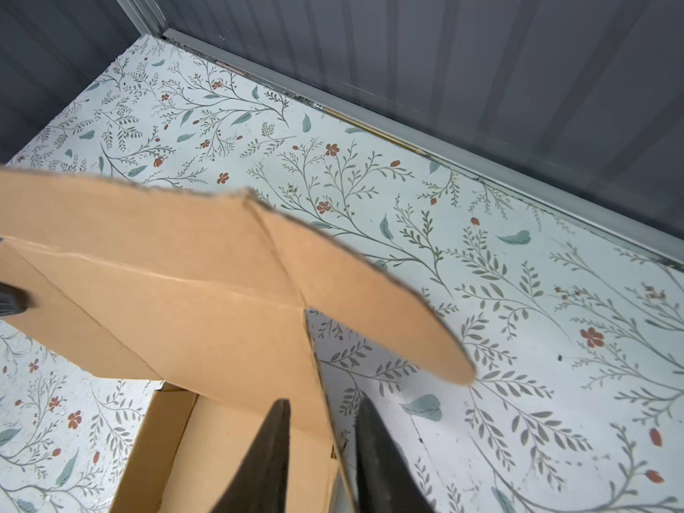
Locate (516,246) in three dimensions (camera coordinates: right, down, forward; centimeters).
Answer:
(16.1, -0.9, 27.6)

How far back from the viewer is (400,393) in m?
0.248

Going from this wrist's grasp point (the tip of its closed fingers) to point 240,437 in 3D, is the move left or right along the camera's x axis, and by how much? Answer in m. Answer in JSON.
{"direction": "left", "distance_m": 0.084}

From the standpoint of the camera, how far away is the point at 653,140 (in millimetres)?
223

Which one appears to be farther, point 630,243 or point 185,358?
point 630,243

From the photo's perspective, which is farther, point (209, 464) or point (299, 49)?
point (299, 49)

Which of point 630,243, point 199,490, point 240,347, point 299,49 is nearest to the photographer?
point 240,347

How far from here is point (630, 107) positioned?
215 millimetres

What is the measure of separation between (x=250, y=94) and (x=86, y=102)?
0.331 meters

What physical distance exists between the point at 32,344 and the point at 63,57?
48.0 centimetres

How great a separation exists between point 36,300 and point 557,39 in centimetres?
35.8

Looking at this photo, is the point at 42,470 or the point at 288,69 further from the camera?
the point at 288,69

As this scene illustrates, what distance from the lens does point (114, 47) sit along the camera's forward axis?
0.532 m

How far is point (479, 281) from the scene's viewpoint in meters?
0.270

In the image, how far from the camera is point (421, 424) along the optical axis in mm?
237

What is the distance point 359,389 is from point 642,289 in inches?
9.54

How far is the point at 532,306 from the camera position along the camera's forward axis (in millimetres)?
255

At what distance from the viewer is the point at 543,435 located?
0.733 feet

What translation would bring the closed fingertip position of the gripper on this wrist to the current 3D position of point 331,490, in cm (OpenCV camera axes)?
(-0.4, 11.8, 12.7)

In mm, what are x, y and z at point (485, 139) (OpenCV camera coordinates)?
(150, -115, 310)

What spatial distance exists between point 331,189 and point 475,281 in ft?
0.572

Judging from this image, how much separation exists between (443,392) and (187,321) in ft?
0.678

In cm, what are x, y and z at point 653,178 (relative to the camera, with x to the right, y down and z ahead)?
(24.9, -5.8, 24.4)

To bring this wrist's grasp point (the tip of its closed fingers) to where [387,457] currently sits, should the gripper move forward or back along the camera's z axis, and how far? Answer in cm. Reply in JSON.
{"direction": "back", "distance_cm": 2.5}

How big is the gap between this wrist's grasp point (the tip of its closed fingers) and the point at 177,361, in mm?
124

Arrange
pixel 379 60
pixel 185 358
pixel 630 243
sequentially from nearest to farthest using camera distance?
pixel 185 358
pixel 630 243
pixel 379 60

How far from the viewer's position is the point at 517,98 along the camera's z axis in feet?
0.842
